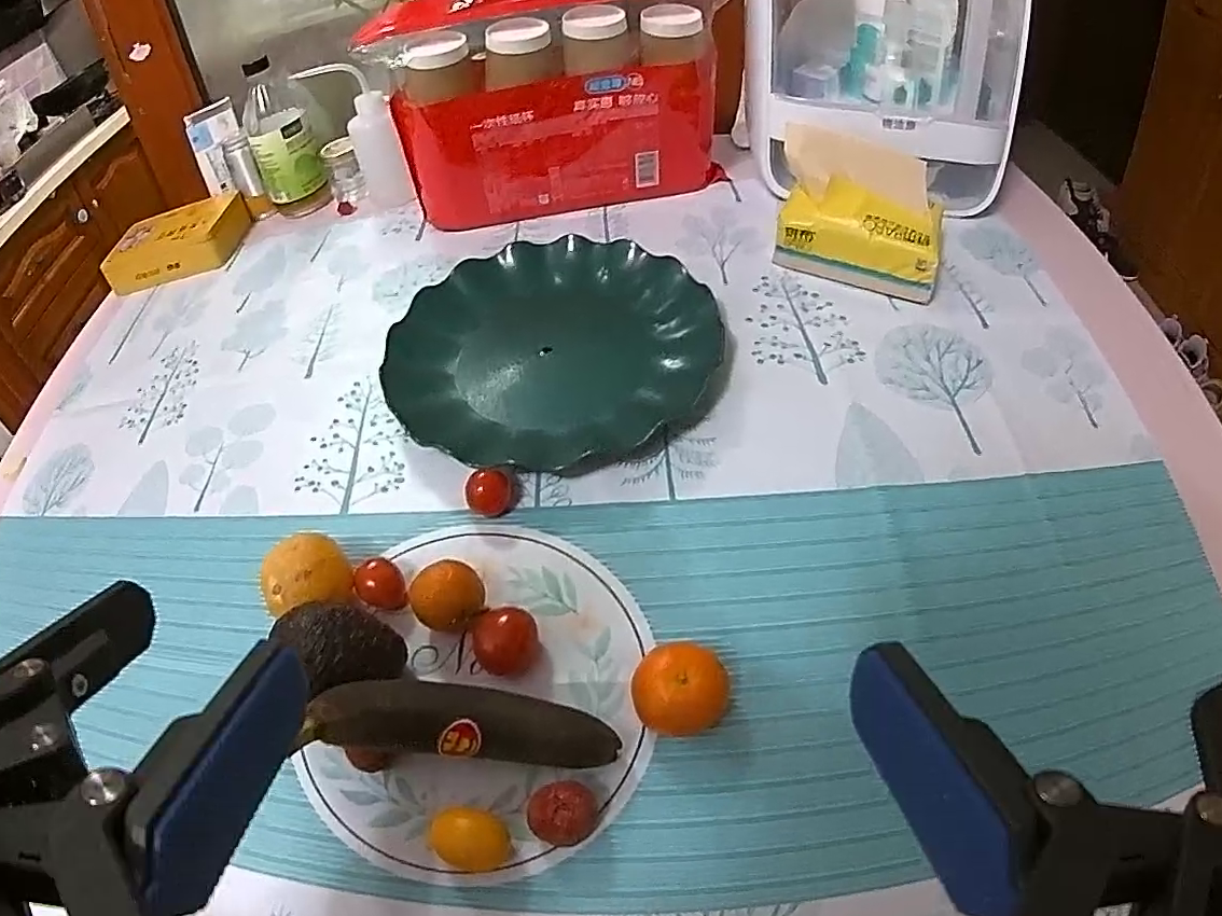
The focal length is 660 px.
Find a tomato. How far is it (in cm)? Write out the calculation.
Position in the image: (501, 635)
Edges: (468, 647), (538, 637)
Span in the image = √((538 − 468)² + (647 − 637)²) = 71 px
Real span ≈ 3.5 cm
Depth = focal length × real span ÷ span in the image = 660 × 3.5 ÷ 71 = 32.5 cm
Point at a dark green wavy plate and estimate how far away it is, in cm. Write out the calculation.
Position in the image: (550, 358)
Edges: (379, 373), (725, 337)
Span in the image = √((725 − 379)² + (373 − 337)²) = 348 px
Real span ≈ 24.2 cm
Depth = focal length × real span ÷ span in the image = 660 × 24.2 ÷ 348 = 45.9 cm
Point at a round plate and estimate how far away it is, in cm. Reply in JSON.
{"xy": [591, 620], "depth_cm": 34.3}
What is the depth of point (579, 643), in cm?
33.5
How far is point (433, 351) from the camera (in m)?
0.48
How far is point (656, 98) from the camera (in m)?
0.51
